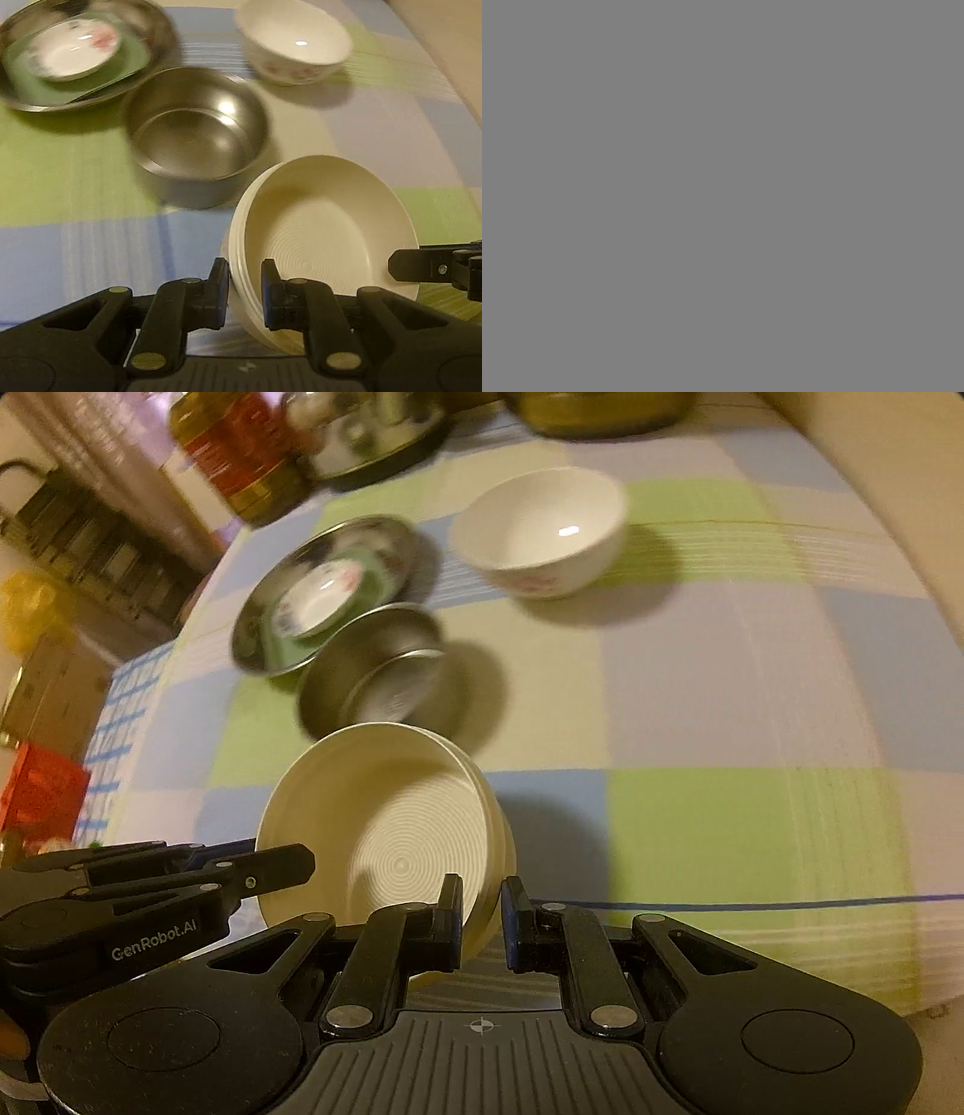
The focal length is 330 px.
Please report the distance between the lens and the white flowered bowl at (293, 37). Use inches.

13.7 inches.

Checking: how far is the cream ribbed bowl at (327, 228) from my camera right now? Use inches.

8.0 inches.

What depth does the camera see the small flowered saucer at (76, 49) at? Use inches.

12.4 inches.

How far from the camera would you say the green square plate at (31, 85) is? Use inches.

11.0 inches.

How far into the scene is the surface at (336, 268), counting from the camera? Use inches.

7.6 inches.

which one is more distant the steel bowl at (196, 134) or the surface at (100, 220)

The steel bowl at (196, 134).

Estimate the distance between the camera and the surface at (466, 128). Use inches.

15.9 inches.

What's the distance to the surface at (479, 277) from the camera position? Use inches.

4.3 inches.

